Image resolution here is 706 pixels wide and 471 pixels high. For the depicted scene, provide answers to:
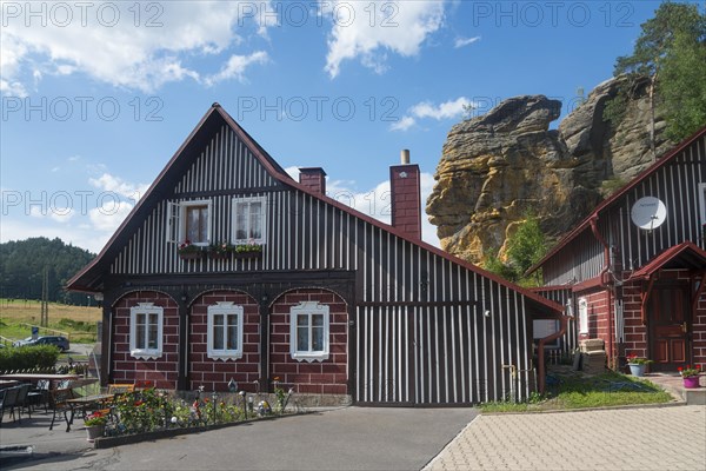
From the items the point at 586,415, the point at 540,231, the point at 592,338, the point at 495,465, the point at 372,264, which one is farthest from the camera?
the point at 540,231

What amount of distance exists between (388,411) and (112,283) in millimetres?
8389

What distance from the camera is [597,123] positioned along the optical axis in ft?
134

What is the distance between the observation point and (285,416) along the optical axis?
13.2m

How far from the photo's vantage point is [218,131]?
16.5 m

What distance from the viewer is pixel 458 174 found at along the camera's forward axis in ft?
134

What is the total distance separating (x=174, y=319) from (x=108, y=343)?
206 cm

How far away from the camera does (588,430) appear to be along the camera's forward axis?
10.5m

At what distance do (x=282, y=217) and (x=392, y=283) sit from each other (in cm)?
331

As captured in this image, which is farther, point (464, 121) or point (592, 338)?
point (464, 121)

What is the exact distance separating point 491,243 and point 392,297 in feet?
85.4

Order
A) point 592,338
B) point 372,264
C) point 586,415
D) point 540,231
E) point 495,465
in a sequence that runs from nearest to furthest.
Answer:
point 495,465
point 586,415
point 372,264
point 592,338
point 540,231

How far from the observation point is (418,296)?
1435cm

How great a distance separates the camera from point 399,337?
14.4 meters

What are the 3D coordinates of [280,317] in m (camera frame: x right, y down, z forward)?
(-1.79, 2.03, 15.30)

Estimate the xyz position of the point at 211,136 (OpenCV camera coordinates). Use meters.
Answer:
(-3.80, -2.66, 16.52)

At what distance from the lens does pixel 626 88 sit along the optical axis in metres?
40.1

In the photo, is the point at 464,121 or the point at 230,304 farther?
the point at 464,121

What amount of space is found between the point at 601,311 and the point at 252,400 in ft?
32.5

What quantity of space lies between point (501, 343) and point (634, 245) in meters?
5.22

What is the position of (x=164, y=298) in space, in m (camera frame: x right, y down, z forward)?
(-5.01, 1.67, 16.38)

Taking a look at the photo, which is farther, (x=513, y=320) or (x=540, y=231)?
(x=540, y=231)

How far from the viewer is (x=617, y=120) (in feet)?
131
